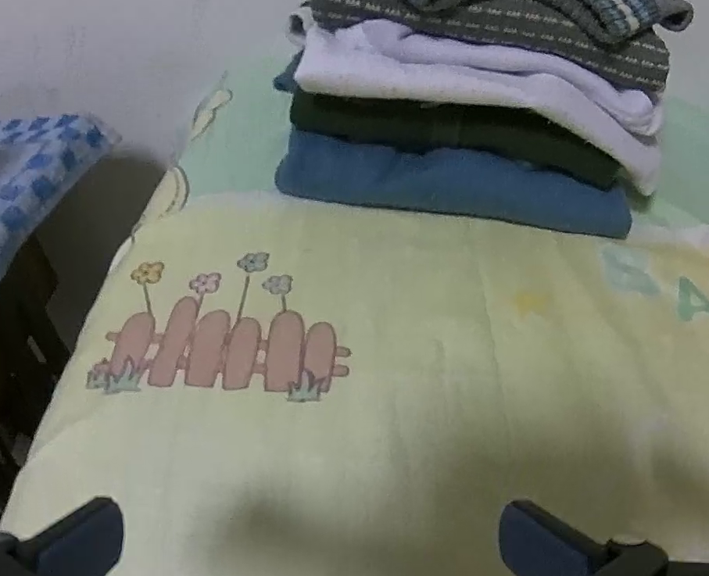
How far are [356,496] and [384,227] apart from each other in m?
0.173

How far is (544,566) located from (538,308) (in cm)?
21.4

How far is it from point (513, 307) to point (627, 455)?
102 mm

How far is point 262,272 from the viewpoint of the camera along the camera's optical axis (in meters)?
0.325

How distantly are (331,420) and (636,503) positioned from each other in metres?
0.147

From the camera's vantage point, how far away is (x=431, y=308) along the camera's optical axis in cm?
30.9

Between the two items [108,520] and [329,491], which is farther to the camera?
[329,491]

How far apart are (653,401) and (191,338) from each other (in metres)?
0.241

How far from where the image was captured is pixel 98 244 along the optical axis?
2.245 ft

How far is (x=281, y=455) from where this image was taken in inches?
9.66

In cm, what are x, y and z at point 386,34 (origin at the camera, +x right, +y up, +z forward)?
(1.9, 14.0, 30.1)

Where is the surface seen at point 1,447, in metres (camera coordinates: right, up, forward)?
(-0.377, -0.161, 0.525)

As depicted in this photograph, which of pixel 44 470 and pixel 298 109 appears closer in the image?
pixel 44 470

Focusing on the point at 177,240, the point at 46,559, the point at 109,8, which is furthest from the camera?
the point at 109,8

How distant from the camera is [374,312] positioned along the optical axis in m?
0.306

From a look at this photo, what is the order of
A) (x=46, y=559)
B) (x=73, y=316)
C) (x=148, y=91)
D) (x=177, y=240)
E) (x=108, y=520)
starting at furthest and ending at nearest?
(x=73, y=316) > (x=148, y=91) > (x=177, y=240) > (x=108, y=520) > (x=46, y=559)

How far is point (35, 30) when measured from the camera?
0.501 m

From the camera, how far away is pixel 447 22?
0.295 metres

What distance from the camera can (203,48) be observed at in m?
0.525

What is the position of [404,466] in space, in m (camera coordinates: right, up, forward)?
(0.022, -0.077, 0.243)

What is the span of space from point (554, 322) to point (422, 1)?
0.183m

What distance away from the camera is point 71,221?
2.156 ft

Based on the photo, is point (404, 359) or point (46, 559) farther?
point (404, 359)
